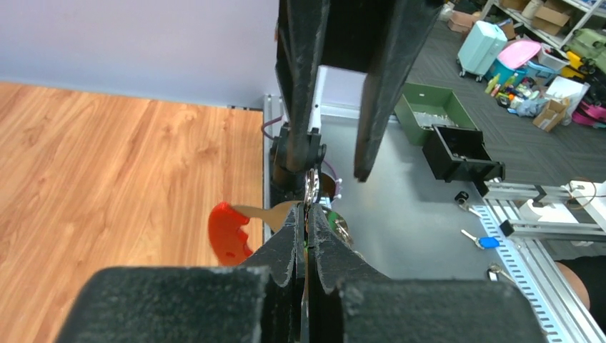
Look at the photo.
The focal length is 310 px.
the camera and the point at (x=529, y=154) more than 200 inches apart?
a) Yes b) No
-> b)
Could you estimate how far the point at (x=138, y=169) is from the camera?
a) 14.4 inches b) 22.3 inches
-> b)
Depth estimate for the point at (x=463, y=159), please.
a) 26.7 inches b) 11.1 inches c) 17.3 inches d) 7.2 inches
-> a)
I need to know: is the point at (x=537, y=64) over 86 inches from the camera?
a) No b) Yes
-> b)
